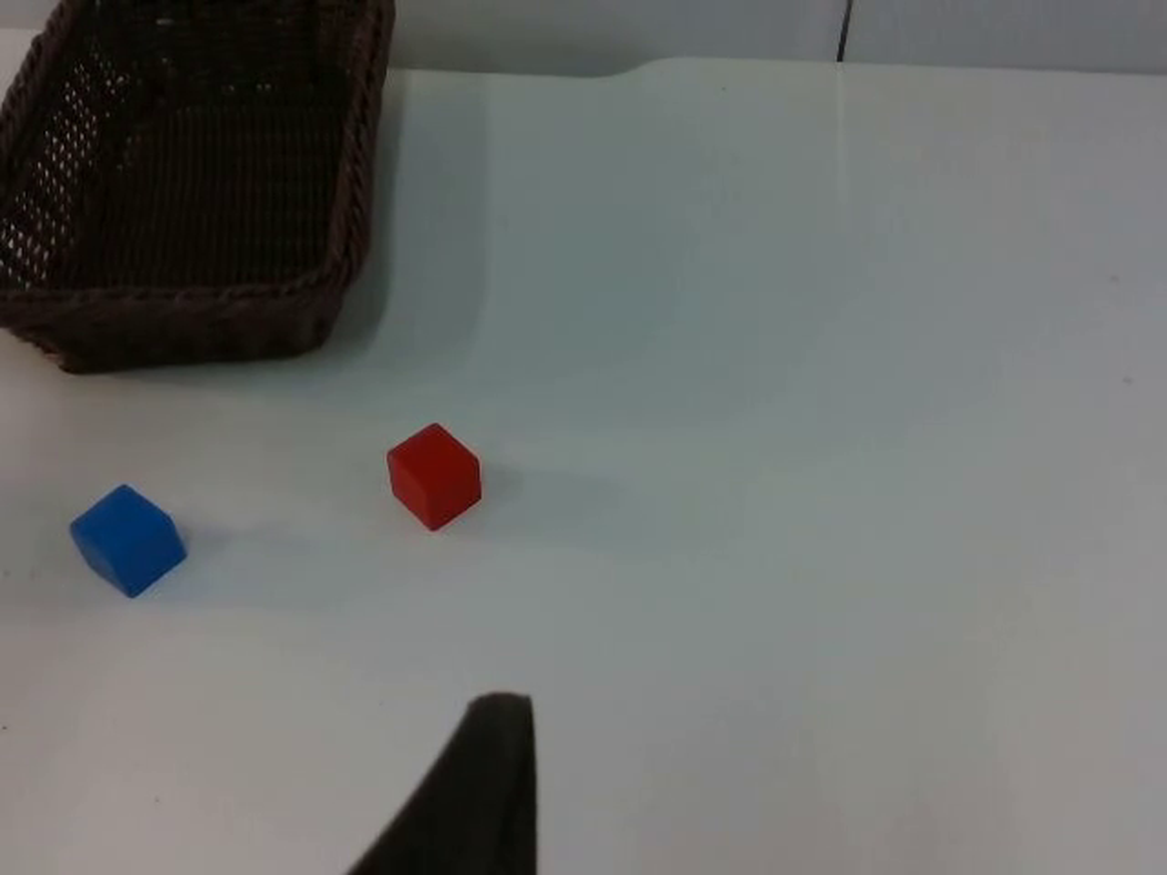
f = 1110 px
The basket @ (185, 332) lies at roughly 52.4 centimeters from the camera.
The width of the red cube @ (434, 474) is 4.2 centimeters.
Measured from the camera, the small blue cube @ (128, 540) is 45.7 centimeters away.
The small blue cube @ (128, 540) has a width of 3.7 centimeters.
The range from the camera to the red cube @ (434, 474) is 47.6 centimeters.
